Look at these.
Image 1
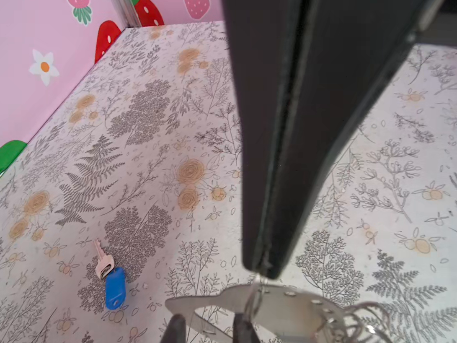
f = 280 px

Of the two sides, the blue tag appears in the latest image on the left.
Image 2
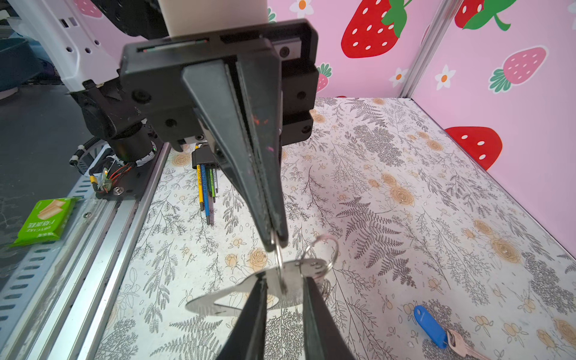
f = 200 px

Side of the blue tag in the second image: right.
